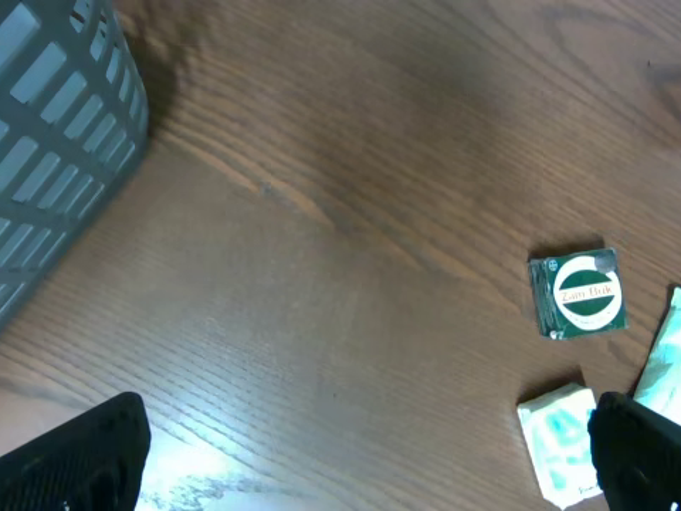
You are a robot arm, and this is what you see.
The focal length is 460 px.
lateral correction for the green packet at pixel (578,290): Right.
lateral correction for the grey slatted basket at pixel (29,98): Left.
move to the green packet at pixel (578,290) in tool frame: 6.3 inches right, 4.0 inches down, 9.0 inches forward.
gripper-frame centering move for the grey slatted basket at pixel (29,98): 5.3 inches left, 1.9 inches up.
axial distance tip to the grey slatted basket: 4.7 inches.
